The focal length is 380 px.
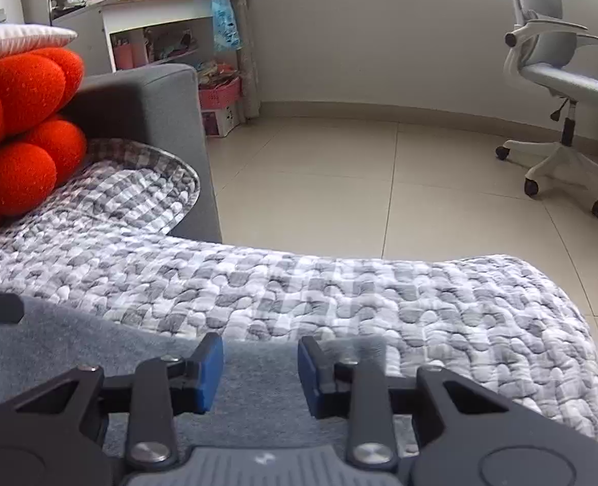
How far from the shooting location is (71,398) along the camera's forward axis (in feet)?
0.21

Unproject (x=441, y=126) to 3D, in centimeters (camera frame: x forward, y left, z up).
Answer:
(188.7, -77.8, 62.2)

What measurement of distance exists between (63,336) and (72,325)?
0.034ft

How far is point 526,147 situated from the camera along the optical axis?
1459 millimetres

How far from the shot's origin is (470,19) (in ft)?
5.03

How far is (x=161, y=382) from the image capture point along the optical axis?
0.08m

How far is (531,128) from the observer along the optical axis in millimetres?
1716

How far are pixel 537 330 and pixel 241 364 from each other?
0.22 metres

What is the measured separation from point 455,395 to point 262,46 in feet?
7.04

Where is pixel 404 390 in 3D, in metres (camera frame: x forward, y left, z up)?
(0.085, -0.026, -0.035)

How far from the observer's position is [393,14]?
5.368 ft

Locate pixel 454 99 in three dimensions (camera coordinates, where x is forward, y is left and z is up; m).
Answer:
(1.795, -0.835, 0.755)

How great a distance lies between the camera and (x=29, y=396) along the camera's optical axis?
0.201ft

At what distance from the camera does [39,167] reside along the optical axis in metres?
0.45

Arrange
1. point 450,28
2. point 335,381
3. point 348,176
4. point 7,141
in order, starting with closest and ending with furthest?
point 335,381 → point 7,141 → point 348,176 → point 450,28

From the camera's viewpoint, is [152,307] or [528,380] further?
[152,307]

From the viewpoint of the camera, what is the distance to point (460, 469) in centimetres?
4.9

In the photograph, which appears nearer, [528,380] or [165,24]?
[528,380]

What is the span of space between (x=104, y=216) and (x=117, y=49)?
4.142ft

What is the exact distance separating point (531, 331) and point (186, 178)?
0.55m

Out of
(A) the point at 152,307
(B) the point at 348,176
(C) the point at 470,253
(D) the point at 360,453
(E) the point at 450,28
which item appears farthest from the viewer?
(E) the point at 450,28

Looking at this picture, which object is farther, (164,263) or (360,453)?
(164,263)

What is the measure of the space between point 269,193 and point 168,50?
0.98 metres
